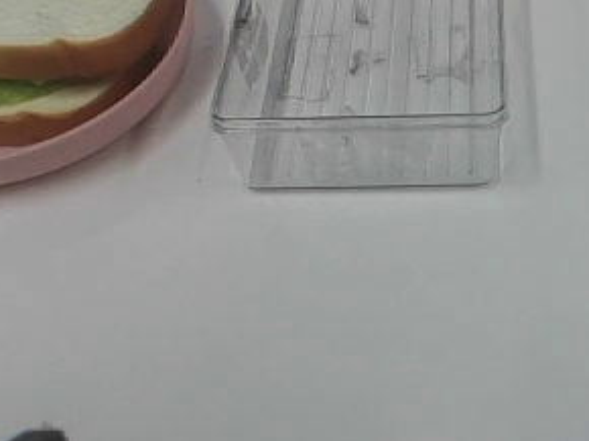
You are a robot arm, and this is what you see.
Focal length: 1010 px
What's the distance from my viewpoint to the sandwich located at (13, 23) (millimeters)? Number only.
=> 508
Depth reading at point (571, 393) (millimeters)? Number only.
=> 390
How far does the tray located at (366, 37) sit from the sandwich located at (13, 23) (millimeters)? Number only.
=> 177
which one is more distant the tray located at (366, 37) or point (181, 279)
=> tray located at (366, 37)
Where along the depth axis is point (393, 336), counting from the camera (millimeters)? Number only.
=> 421
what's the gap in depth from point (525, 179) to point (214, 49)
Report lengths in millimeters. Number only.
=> 96
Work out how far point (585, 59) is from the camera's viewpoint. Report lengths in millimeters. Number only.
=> 516
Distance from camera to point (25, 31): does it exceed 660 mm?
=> no
